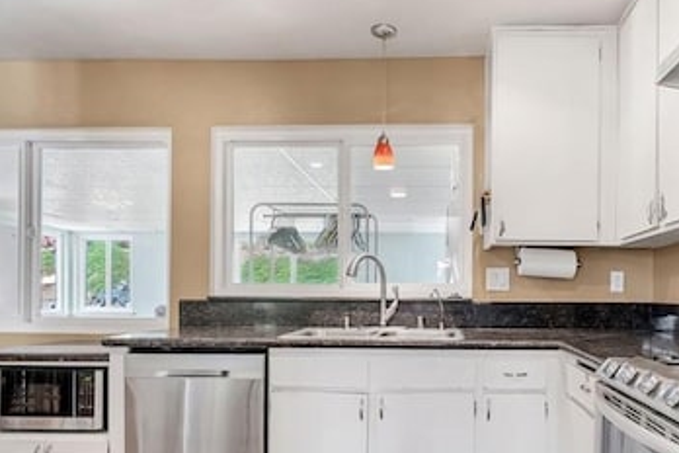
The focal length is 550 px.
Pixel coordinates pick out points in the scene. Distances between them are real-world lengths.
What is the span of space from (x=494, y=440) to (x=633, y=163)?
1.35 meters

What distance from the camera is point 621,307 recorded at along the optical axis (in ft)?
8.93

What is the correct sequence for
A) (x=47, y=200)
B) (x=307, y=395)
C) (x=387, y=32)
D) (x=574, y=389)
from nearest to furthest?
(x=574, y=389)
(x=307, y=395)
(x=387, y=32)
(x=47, y=200)

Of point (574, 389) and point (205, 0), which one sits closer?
point (574, 389)

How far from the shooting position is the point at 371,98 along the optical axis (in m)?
3.18

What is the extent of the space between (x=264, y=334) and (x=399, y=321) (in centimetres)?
73

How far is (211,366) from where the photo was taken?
2.46 meters

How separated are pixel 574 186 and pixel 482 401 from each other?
3.68ft

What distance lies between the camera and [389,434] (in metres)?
2.28

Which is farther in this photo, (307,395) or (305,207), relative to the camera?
(305,207)

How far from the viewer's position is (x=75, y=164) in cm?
356

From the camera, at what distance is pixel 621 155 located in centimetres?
245

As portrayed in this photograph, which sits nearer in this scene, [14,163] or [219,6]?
[219,6]

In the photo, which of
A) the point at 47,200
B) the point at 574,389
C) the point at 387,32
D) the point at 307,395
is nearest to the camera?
the point at 574,389

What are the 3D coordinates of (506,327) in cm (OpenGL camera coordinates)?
(91, -54, -283)

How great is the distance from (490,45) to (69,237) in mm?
2607

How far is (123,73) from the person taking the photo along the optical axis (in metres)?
3.50

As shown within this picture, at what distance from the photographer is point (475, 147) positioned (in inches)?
119

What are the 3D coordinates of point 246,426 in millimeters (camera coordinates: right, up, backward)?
(-385, -867, -2382)

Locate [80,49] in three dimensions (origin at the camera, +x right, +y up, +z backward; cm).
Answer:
(-135, 93, -341)

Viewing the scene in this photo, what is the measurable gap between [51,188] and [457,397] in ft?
8.75

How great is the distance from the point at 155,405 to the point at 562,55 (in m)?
2.46

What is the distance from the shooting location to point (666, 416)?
1.02 metres
